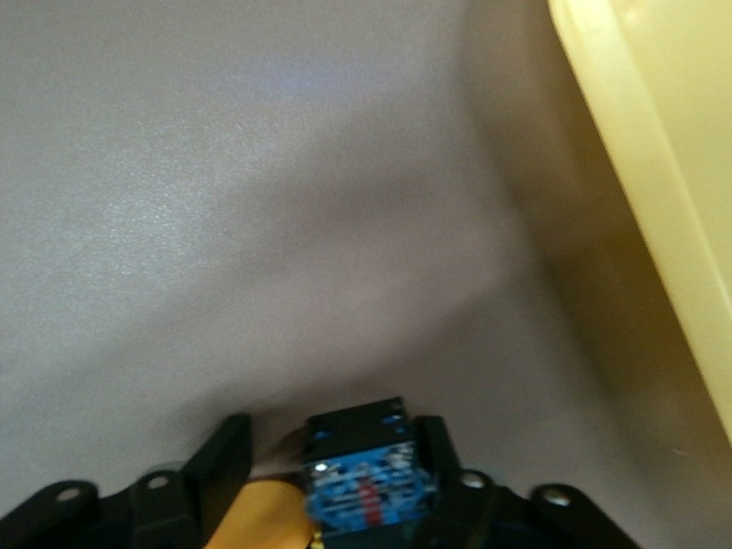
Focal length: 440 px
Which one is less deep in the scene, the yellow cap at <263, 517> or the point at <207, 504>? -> the point at <207, 504>
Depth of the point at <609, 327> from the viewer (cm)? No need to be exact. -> 15cm
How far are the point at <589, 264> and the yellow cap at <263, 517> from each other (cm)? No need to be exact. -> 13cm
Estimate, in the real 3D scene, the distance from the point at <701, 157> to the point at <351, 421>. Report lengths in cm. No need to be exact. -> 14cm
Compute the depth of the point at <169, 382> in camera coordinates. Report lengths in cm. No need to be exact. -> 15cm
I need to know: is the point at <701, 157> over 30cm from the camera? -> no
